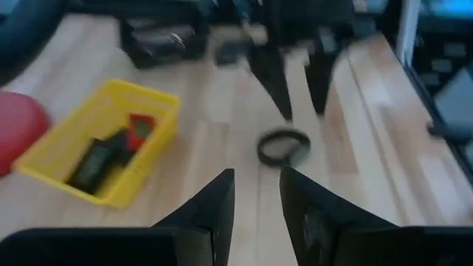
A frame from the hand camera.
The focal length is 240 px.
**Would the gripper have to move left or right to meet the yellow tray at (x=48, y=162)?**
left

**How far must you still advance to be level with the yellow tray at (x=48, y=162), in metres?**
0.147

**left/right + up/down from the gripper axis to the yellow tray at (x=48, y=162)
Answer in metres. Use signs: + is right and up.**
(-0.228, -0.067)

